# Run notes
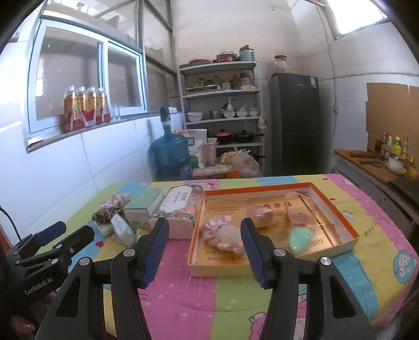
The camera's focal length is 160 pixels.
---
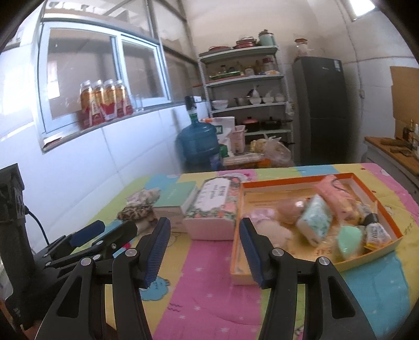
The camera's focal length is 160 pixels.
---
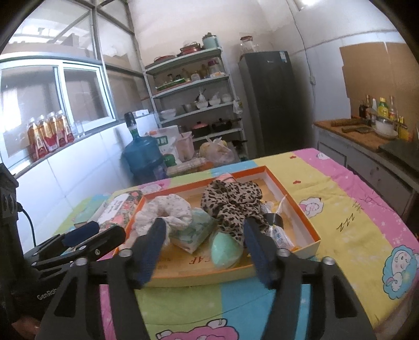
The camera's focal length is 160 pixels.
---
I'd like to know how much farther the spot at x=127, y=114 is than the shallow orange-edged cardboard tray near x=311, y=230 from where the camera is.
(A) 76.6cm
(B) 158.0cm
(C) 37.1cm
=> A
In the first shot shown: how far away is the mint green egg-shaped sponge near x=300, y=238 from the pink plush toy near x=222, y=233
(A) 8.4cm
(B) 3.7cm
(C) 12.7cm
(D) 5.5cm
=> C
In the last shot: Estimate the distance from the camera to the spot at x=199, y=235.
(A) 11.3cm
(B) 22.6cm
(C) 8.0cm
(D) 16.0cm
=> B
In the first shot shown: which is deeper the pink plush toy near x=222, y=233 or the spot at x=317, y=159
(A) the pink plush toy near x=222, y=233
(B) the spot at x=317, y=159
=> B
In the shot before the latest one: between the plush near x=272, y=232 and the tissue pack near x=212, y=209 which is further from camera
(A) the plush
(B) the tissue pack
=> B
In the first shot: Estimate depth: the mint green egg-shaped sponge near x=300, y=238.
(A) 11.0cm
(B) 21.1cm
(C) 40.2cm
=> B
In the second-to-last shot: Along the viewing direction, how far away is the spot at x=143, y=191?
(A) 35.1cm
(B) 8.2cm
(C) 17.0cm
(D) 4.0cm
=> A
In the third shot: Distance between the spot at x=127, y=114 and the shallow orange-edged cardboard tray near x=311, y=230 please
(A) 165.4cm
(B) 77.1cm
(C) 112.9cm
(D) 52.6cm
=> C
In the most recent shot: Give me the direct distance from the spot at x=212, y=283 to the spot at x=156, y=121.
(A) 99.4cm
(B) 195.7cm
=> B
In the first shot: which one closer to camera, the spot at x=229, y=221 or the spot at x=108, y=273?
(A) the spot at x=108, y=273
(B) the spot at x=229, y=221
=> A
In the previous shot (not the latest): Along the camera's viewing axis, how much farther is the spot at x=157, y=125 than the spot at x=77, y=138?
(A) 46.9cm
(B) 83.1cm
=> A
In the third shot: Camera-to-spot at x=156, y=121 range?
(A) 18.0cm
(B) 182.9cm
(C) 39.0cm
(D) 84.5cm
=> B
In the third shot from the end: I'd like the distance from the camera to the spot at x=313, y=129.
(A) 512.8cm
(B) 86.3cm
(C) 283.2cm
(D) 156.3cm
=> D
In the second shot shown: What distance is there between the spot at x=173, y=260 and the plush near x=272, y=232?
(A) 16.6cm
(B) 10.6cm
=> A
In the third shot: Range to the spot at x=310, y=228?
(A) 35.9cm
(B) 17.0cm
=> B
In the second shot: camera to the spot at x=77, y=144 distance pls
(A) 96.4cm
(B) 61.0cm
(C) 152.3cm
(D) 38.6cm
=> D
